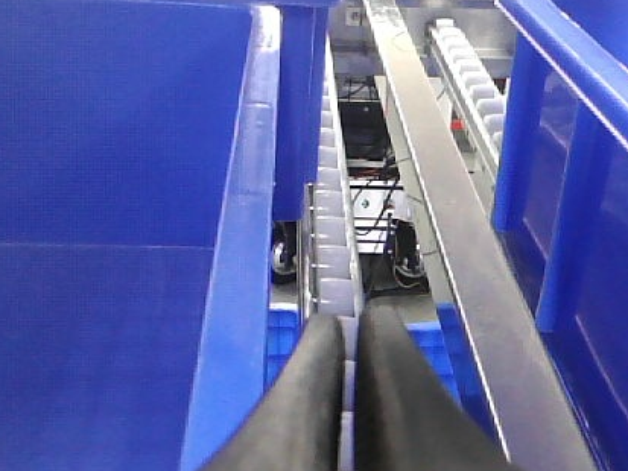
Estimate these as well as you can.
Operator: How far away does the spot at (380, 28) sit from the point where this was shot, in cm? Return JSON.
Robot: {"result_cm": 82.1}
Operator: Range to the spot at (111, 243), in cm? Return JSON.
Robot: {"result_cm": 47.6}
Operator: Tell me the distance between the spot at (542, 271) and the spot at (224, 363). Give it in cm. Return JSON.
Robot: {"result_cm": 30.5}
